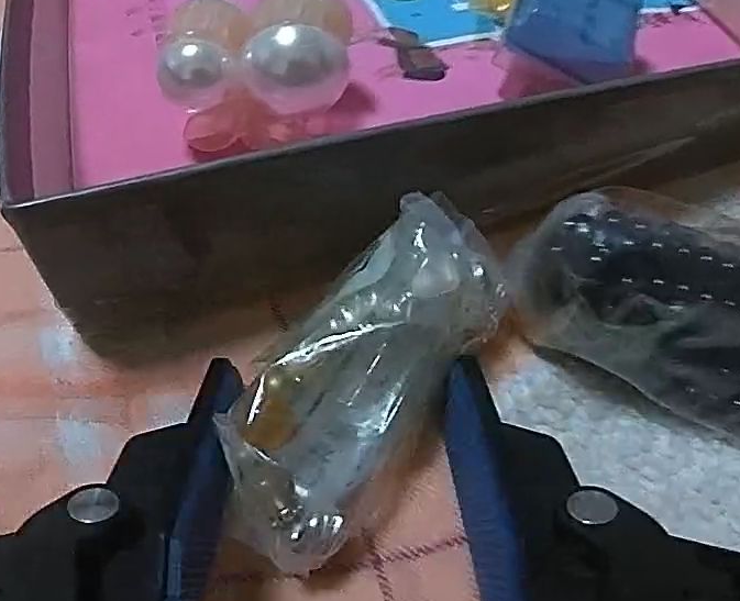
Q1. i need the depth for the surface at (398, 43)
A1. That's 18.1 cm.

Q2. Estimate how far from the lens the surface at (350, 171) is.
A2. The surface at (350, 171) sits about 11.4 cm away.

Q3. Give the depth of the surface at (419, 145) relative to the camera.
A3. 11.3 cm, roughly.

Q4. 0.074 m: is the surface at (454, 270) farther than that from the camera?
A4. Yes

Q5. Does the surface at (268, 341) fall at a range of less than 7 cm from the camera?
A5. No

